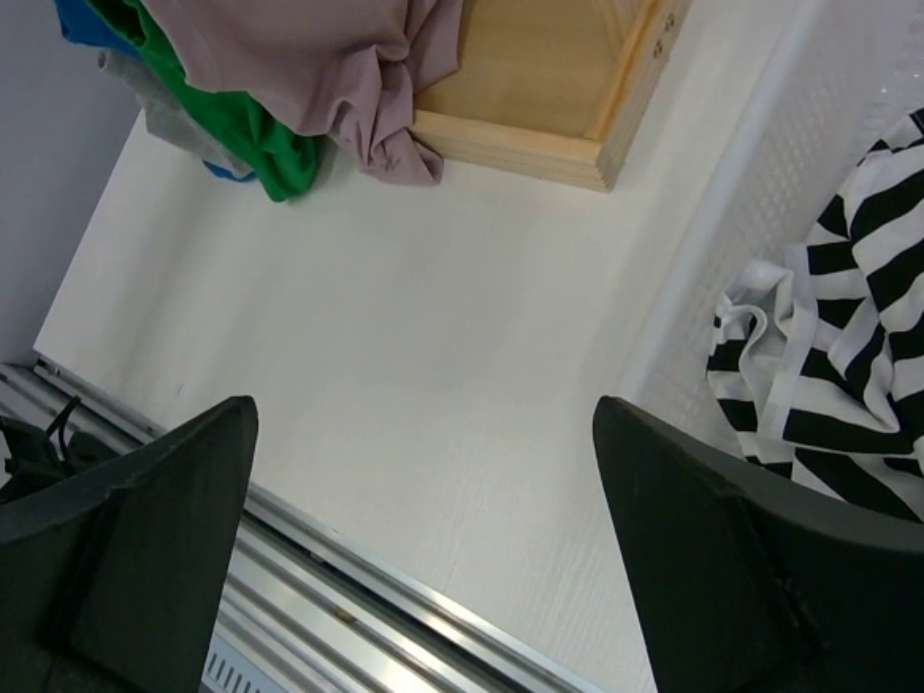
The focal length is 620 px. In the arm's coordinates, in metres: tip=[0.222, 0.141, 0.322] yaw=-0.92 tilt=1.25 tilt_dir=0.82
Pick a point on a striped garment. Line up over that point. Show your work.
Striped garment: pixel (821, 357)
Going straight down, the gripper lands at: (643, 490)
Offset right in the image ~ 0.110 m
Offset up in the image ~ 0.062 m
Image right, in the arm's axes = (cos(yaw), sin(yaw)) = (cos(-0.92), sin(-0.92)) = (0.606, -0.796)
Image up, in the arm's axes = (-sin(yaw), cos(yaw)) = (0.796, 0.606)
Move = offset right * image right + offset up * image up = 0.110 * (0.606, -0.796) + 0.062 * (0.796, 0.606) = (0.116, -0.050) m
Goal = tip + move = (0.222, 0.141) + (0.116, -0.050) = (0.338, 0.091) m
Length of the move = sqrt(0.116**2 + (-0.050)**2) = 0.126 m
Lined up to begin with (within 0.02 m)? 0.126 >= 0.02, so no
